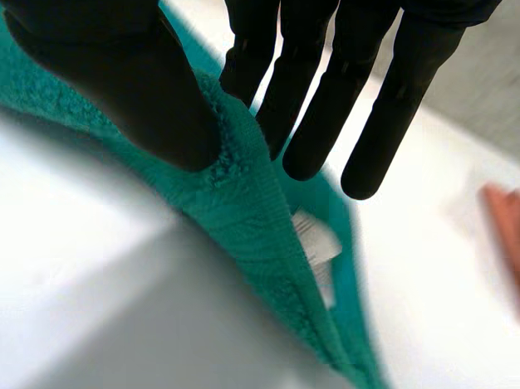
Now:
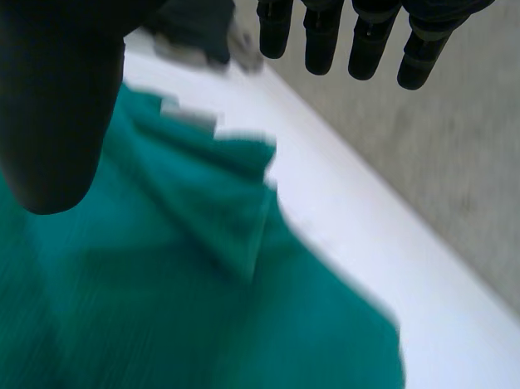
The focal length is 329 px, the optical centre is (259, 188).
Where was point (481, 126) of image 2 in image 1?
out of view
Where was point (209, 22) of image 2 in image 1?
out of view
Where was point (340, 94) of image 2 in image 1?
out of view
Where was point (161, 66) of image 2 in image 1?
out of view
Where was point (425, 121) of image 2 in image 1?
out of view
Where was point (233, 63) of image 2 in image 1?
out of view
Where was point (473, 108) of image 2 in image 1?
out of view
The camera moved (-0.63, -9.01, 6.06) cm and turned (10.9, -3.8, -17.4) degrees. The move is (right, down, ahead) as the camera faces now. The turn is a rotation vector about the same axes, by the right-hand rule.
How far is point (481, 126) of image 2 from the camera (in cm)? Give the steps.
Match in image 1: out of view, so can't triangulate
Estimated depth ~ 52.9 cm
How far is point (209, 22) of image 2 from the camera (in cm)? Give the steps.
Match in image 1: out of view, so can't triangulate
Estimated depth ~ 49.3 cm
